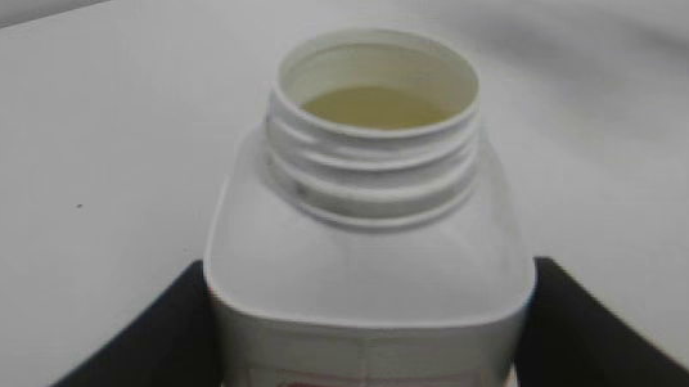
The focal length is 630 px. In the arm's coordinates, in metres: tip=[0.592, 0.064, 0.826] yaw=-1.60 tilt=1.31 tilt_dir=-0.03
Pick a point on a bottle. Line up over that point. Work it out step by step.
Bottle: at (370, 271)
Spot straight below the gripper: (371, 308)
Error right in the image ≈ -0.002 m
Error up in the image ≈ -0.010 m (measured in the arm's xy plane; from this camera angle, the point appears above the landing spot)
Image right, in the arm's axes = (cos(yaw), sin(yaw)) = (cos(-1.60), sin(-1.60)) = (-0.029, -1.000)
Image up, in the arm's axes = (-sin(yaw), cos(yaw)) = (1.000, -0.029)
Move = error right · image right + error up · image up = -0.002 · (-0.029, -1.000) + (-0.010) · (1.000, -0.029) = (-0.010, 0.002) m
Target = tip + move = (0.592, 0.064) + (-0.010, 0.002) = (0.582, 0.066) m
Distance to move = √((-0.010)² + 0.002²) = 0.010 m
Lined up before moving (within 0.02 m)? 0.010 < 0.02, so yes
